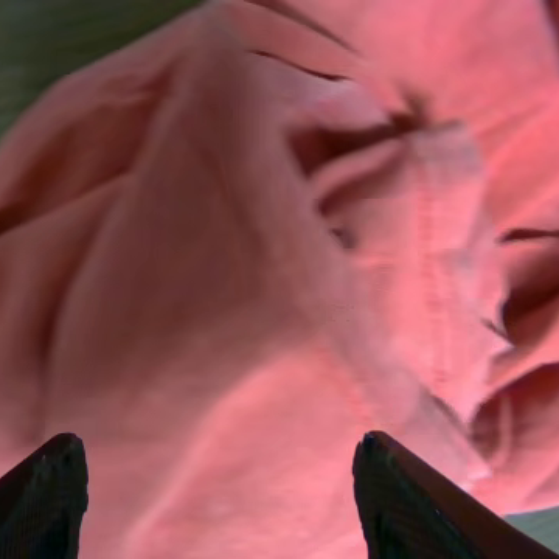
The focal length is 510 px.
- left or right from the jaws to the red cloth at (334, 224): Right.
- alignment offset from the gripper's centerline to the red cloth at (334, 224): 32mm right; 24mm up.
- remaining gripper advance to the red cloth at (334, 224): 63mm.
